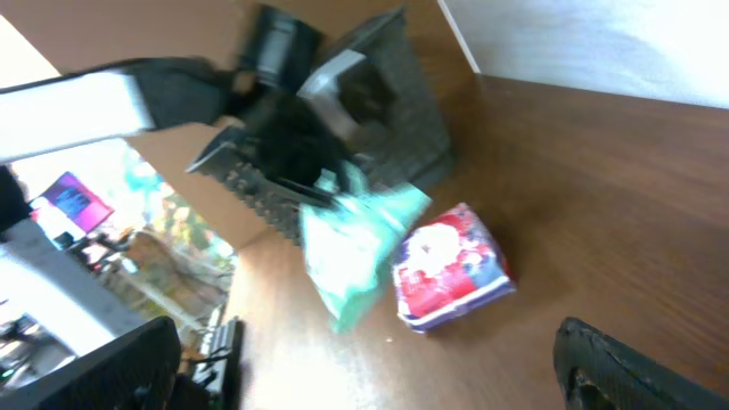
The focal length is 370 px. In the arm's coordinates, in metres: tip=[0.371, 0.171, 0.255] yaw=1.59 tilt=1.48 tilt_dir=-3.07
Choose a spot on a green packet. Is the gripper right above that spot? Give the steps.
Green packet: pixel (355, 231)
Spot straight below the gripper: below the picture
Offset right in the picture ≈ -0.031 m
Offset up in the picture ≈ 0.123 m
Picture right, in the arm's axes = (cos(yaw), sin(yaw)) = (cos(1.59), sin(1.59)) = (-0.019, 1.000)
Picture up, in the arm's axes = (-sin(yaw), cos(yaw)) = (-1.000, -0.019)
Move = offset right × picture right + offset up × picture up = -0.031 × (-0.019, 1.000) + 0.123 × (-1.000, -0.019) = (-0.122, -0.033) m
Goal = tip + move = (0.371, 0.171) + (-0.122, -0.033) = (0.249, 0.138) m
Distance to move = √((-0.122)² + (-0.033)²) = 0.126 m
Lined up (within 0.02 m)? 0.126 ≥ 0.02, so no
